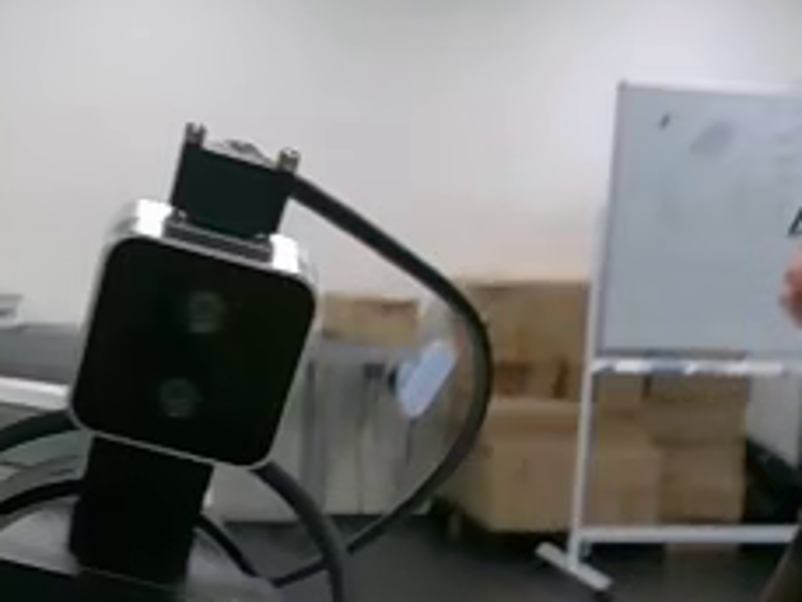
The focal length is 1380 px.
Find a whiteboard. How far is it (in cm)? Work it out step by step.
Pixel: (698, 215)
Opposite edges: (747, 354), (753, 91)
Size in pixels = sqrt((753 - 747)^2 + (354 - 91)^2) = 263 px
Real size ≈ 92.6 cm
Depth = focal length * real size / size in pixels = 1380 * 92.6 / 263 = 485.9 cm
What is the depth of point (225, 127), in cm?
543.4
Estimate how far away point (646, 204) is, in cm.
484.5
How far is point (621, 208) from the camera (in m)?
4.841
